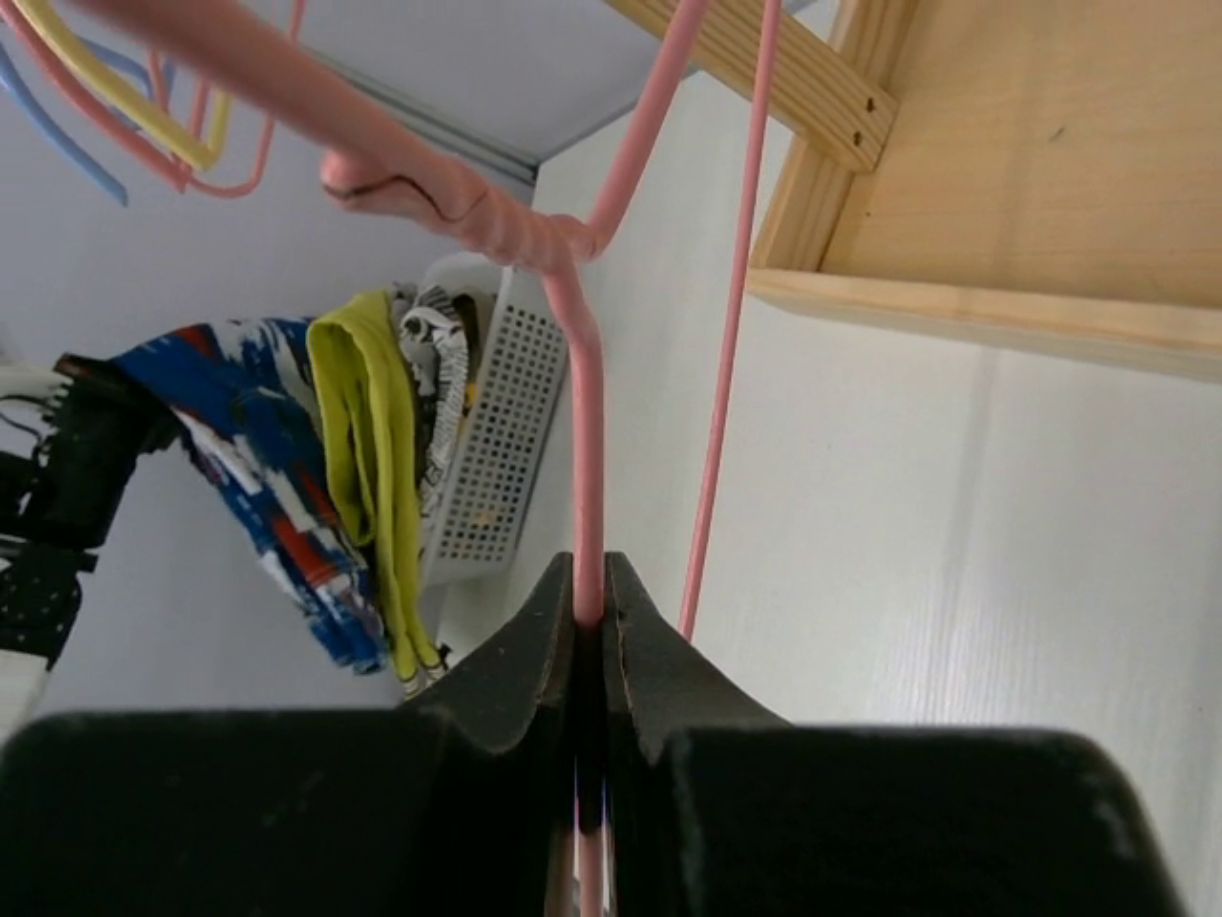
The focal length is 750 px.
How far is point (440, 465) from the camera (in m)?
0.651
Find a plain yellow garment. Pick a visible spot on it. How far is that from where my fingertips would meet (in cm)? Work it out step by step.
Where the fingertips would meet: pixel (592, 566), depth ≈ 14.9 cm
Plain yellow garment: pixel (358, 367), depth ≈ 61.2 cm
Forward = object depth - fingertip depth = 61.2 - 14.9 = 46.3 cm
Right of the fingertips ≈ -20.3 cm
Down from the fingertips ≈ -10.0 cm
Distance = sqrt(forward^2 + right^2 + down^2) = sqrt(46.3^2 + (-20.3)^2 + (-10.0)^2) = 51.5 cm
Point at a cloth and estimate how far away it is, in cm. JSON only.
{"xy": [235, 383], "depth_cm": 61.2}
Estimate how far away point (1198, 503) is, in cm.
29.8
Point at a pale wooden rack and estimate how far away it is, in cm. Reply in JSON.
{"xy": [1003, 170], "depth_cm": 39.6}
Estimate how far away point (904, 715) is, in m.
0.383
